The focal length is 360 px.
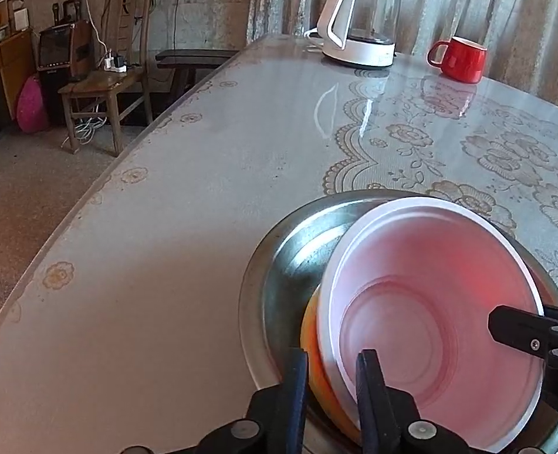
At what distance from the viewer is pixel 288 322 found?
15.7 centimetres

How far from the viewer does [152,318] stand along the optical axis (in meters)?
0.201

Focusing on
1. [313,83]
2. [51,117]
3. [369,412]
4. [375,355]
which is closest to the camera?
[369,412]

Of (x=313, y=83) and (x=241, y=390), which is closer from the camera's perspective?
(x=241, y=390)

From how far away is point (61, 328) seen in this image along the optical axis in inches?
7.47

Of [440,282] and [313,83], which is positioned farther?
[313,83]

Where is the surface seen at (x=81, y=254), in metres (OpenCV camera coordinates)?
(-0.146, 0.016, 0.236)

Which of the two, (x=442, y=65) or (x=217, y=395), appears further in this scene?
(x=442, y=65)

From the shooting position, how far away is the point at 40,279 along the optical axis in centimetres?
21.6

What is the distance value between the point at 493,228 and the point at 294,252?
99 mm

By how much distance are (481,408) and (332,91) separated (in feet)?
1.480

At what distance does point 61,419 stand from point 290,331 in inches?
5.35

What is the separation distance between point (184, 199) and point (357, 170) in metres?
0.158

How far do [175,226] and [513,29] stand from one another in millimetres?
1948

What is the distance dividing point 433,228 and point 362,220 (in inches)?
1.71

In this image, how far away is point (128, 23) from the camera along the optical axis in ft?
5.896

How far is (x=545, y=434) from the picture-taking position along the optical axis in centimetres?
9.9

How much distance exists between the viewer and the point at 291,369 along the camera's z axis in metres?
0.100

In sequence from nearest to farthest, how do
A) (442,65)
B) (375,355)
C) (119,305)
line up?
(375,355) → (119,305) → (442,65)

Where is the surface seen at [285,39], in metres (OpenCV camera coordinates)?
(0.002, -0.423, 0.734)

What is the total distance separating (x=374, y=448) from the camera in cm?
6.7

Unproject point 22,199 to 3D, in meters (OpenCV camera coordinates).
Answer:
(-1.360, -0.180, 1.543)

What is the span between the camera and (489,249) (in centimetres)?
15.2
